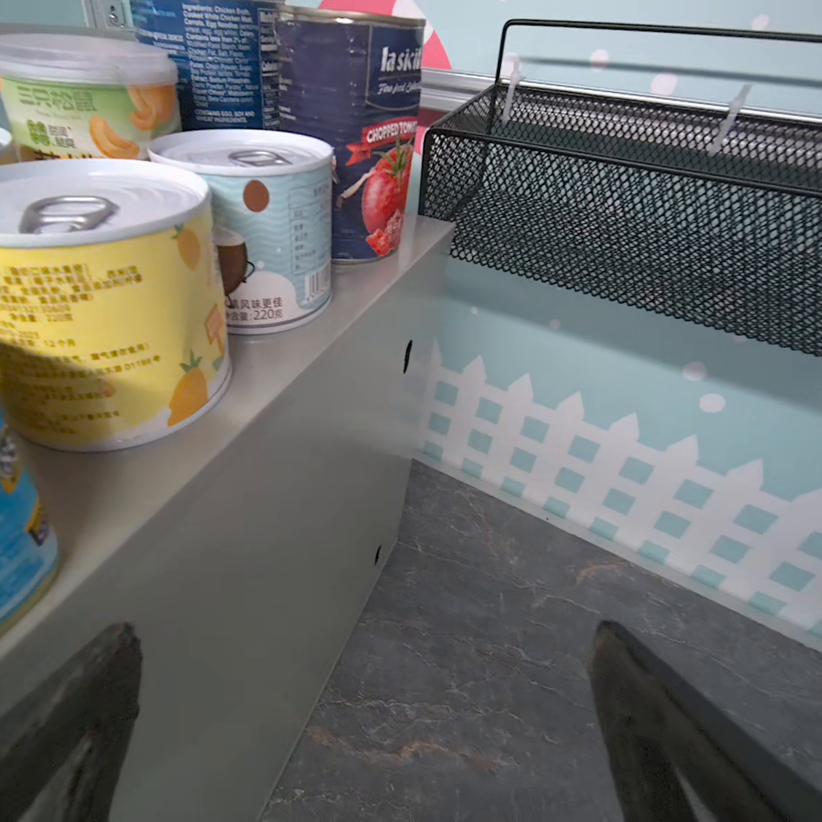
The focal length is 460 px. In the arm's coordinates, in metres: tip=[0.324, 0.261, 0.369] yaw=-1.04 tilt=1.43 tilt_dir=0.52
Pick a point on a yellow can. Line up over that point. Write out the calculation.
Yellow can: pixel (71, 246)
Where the gripper would land: below the image
Gap right in the image: about -0.072 m
Gap up in the image: about 0.061 m
Image right, in the arm's axes = (cos(yaw), sin(yaw)) = (cos(-1.04), sin(-1.04)) = (0.506, -0.862)
Image up, in the arm's axes = (-sin(yaw), cos(yaw)) = (0.862, 0.506)
Move = gap right * image right + gap up * image up = -0.072 * (0.506, -0.862) + 0.061 * (0.862, 0.506) = (0.016, 0.093) m
New position = tip + move = (0.324, 0.261) + (0.016, 0.093) = (0.340, 0.354) m
Distance to move = sqrt(0.016^2 + 0.093^2) = 0.094 m
Lined up already (within 0.02 m)? 0.094 >= 0.02, so no
